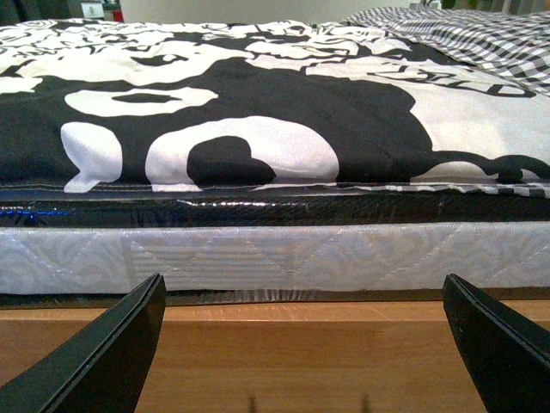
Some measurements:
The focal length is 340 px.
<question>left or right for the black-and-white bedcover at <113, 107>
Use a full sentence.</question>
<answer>Relative to the end effector, the black-and-white bedcover at <113, 107> falls on the left.</answer>
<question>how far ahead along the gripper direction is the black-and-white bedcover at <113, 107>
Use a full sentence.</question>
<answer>Only counting the approach direction, the black-and-white bedcover at <113, 107> is forward of the fingertip plane by 6.9 inches.</answer>
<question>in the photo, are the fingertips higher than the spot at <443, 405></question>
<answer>Yes.</answer>
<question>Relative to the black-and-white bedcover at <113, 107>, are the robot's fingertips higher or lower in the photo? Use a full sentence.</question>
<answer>In the photo, the robot's fingertips appear lower than the black-and-white bedcover at <113, 107>.</answer>
